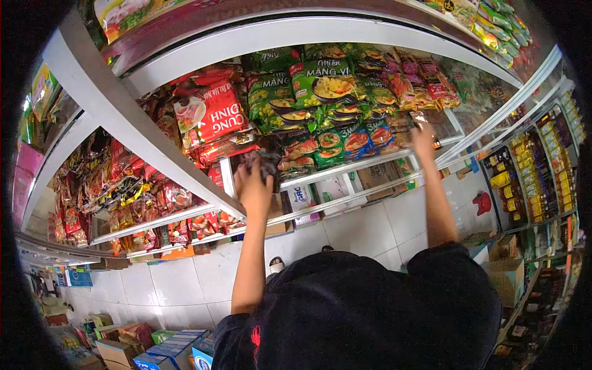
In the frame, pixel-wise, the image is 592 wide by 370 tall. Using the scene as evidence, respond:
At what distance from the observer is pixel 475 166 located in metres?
1.271

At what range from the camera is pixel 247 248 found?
0.364 meters

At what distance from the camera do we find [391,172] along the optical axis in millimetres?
1050

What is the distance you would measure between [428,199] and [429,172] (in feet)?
0.206

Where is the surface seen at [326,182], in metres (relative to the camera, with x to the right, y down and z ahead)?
(0.131, -0.023, 1.015)

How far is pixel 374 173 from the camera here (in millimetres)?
1034

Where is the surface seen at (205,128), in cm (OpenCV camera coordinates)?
(-19.5, -11.9, 33.6)

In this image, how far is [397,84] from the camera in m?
0.441

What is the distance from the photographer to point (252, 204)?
1.252 feet

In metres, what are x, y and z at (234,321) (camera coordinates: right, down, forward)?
(-0.119, 0.239, 0.258)

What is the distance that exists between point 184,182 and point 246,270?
8.81 inches

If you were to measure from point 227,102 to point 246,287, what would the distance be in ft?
1.214

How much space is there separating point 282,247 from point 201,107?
1.181m

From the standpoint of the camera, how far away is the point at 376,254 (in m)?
1.245

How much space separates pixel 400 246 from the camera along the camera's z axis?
1.254 metres

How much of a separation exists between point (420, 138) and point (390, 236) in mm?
1064

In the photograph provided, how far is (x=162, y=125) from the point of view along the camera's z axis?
31.5cm
